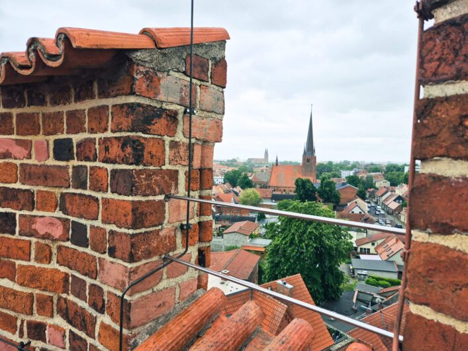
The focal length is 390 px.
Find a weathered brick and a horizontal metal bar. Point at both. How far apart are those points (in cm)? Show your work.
Weathered brick: pixel (140, 308), depth ~ 115.9 cm
Horizontal metal bar: pixel (295, 216), depth ~ 107.3 cm
Gap across the image ~ 53.3 cm
Depth gap = 115.9 - 107.3 = 8.6 cm
Distance = sqrt(gap across the image**2 + depth gap**2) = sqrt(53.3**2 + 8.6**2) = 54.0 cm
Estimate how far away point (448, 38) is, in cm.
97.8
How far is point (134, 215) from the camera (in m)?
1.14
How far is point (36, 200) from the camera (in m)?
1.22
